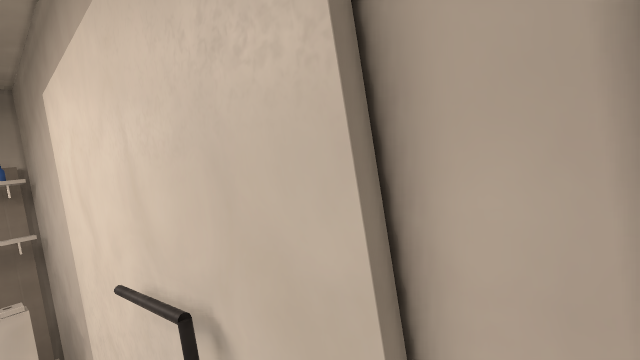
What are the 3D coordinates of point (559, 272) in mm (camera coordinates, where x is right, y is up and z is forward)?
(242, -93, 338)

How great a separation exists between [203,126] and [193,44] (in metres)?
0.157

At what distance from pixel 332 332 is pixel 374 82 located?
1.187ft

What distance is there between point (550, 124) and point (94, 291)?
185.1 centimetres

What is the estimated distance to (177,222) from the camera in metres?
0.811

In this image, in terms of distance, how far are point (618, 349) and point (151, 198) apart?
949 millimetres

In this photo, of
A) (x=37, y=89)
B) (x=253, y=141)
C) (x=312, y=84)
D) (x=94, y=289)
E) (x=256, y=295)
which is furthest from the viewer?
(x=37, y=89)

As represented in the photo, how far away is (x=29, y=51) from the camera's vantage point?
7.070 feet

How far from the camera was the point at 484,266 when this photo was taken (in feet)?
1.274

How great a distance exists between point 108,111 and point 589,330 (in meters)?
1.230

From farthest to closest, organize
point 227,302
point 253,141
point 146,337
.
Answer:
point 146,337 → point 227,302 → point 253,141

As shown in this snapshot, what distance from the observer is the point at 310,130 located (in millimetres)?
465

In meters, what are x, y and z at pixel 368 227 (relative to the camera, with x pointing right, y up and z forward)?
(0.062, -0.061, 0.431)

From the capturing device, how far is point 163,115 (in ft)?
2.564

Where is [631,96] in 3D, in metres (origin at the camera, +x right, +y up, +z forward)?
(0.265, 0.071, 0.285)

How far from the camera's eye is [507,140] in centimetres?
35.4

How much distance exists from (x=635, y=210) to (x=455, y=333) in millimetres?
237

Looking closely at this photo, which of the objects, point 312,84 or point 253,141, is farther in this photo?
point 253,141

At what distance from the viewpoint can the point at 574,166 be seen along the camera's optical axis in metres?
0.318

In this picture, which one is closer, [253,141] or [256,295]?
[253,141]

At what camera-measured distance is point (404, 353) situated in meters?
0.464

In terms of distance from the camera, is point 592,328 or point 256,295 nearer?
point 592,328

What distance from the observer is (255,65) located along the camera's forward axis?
527 mm
